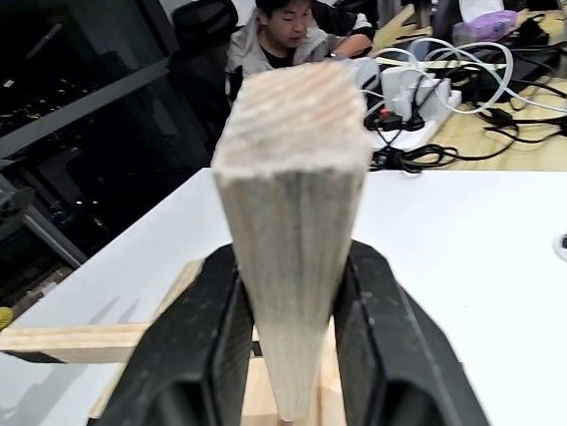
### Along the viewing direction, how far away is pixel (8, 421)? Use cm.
36.5 cm

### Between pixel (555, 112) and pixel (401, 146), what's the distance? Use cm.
24.3 cm

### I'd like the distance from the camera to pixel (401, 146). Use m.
0.508 m

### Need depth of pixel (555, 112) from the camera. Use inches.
18.5 in

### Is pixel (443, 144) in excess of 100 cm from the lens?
no

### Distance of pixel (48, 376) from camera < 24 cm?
no

